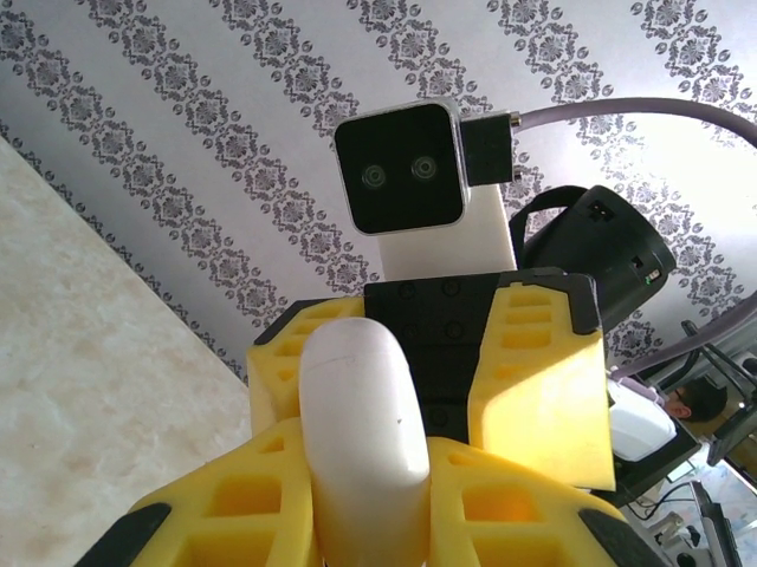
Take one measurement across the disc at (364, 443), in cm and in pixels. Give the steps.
True span ≈ 1.9 cm
Opposite edges: (305, 453), (424, 433)
Apparent span = sqrt((424 - 305)^2 + (453 - 433)^2) = 121 px
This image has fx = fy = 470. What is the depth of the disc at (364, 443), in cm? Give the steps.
Depth = focal length * true span / apparent span = 470 * 1.9 / 121 = 7.4 cm
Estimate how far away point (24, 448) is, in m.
0.364
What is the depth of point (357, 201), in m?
0.169
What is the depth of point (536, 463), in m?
0.093
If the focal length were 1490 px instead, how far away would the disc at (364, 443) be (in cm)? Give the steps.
Depth = focal length * true span / apparent span = 1490 * 1.9 / 121 = 23.4 cm
